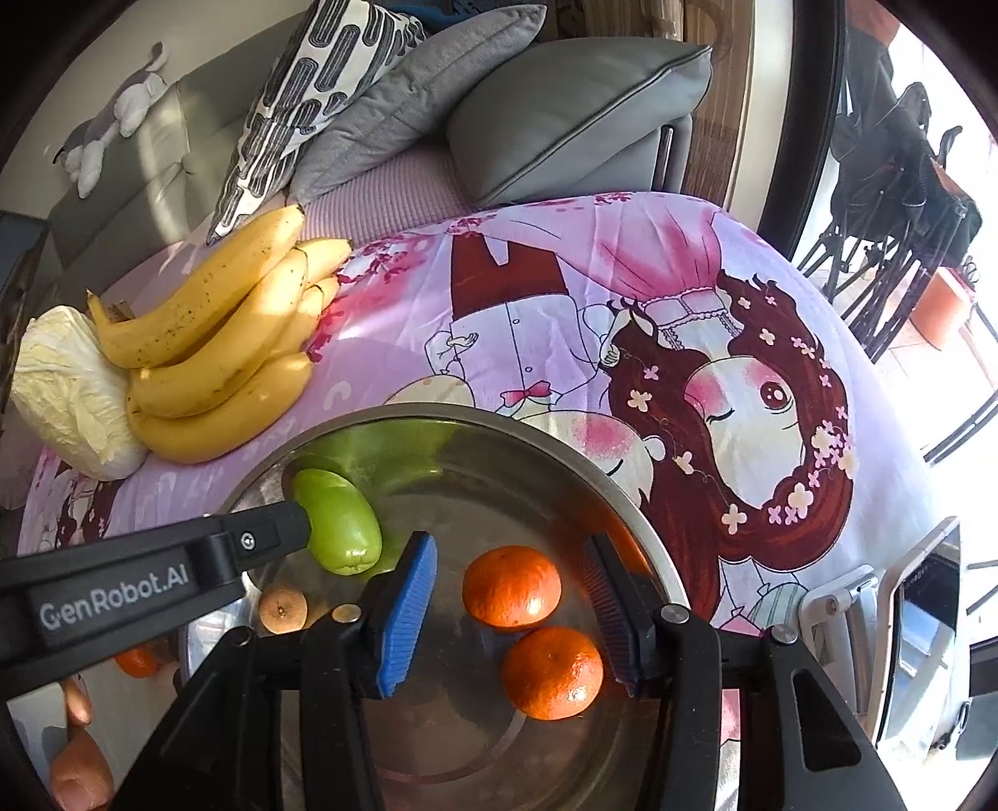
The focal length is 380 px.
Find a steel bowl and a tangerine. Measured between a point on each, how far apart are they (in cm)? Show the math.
Steel bowl: pixel (479, 480), depth ≈ 17.7 cm
Tangerine: pixel (511, 587), depth ≈ 13.0 cm
Offset in the image plane ≈ 3.7 cm
Depth offset = 17.7 − 13.0 = 4.7 cm
Straight-line distance = √(offset in the image plane² + depth offset²) = √(3.7² + 4.7²) = 6.0 cm
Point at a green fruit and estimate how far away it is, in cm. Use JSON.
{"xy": [344, 541], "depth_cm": 14.8}
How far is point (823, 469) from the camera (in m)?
0.156
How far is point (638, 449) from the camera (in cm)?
17.7
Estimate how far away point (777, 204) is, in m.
0.507
